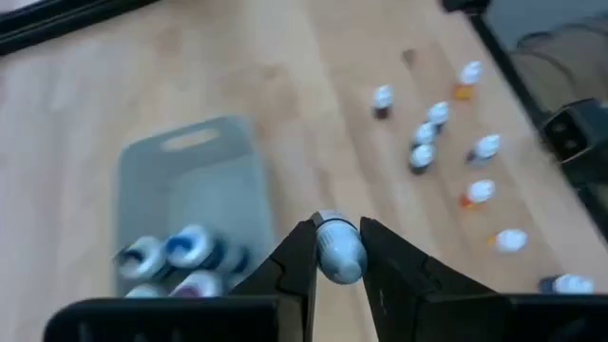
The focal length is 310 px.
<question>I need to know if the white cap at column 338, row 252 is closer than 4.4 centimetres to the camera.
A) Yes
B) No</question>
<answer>B</answer>
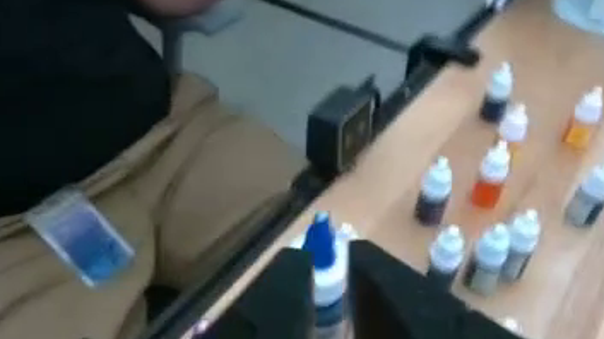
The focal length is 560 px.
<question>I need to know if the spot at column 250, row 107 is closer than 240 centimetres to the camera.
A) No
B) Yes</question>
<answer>B</answer>
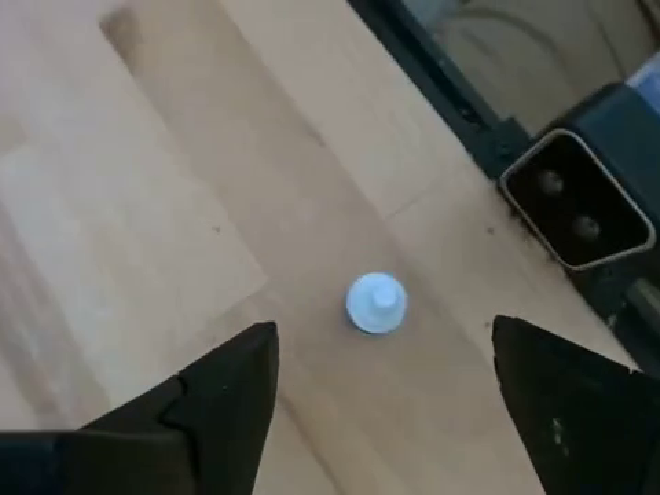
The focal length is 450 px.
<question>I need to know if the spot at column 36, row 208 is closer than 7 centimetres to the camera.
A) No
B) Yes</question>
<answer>A</answer>
